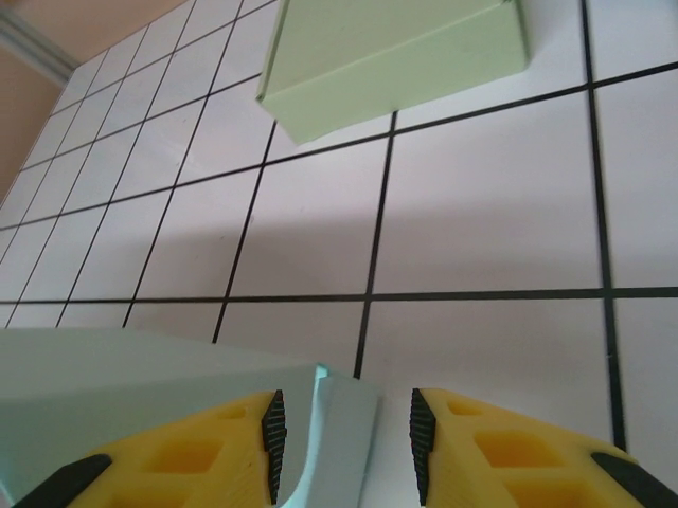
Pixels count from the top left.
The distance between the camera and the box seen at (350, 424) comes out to 16 centimeters.
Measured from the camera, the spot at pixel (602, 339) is 15 centimeters away.
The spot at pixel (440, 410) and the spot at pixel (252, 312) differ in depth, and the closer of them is the spot at pixel (440, 410).
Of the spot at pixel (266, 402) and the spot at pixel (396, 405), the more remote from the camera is the spot at pixel (396, 405).
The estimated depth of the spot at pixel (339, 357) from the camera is 20 centimeters.
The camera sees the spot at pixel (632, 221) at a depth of 16 centimeters.
